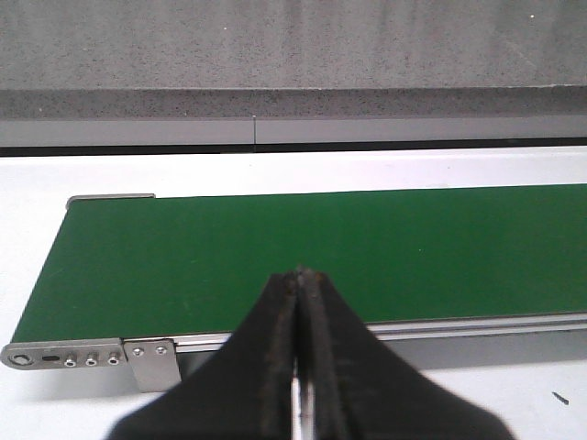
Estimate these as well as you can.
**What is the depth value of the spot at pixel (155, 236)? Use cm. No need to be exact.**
39 centimeters

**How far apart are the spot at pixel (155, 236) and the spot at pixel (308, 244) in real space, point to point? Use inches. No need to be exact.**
5 inches

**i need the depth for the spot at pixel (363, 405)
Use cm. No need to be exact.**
6 centimeters

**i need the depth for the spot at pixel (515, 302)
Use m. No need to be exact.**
0.35 meters

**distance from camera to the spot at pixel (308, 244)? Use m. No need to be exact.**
0.39 meters

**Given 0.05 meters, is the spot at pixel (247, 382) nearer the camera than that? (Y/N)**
N

